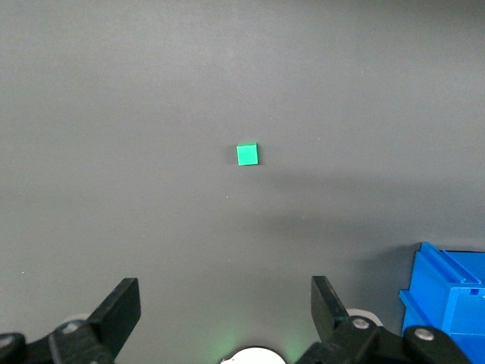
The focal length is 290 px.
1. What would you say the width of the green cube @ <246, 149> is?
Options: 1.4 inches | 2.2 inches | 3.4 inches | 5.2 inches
1.4 inches
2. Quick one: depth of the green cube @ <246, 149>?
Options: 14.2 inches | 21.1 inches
21.1 inches
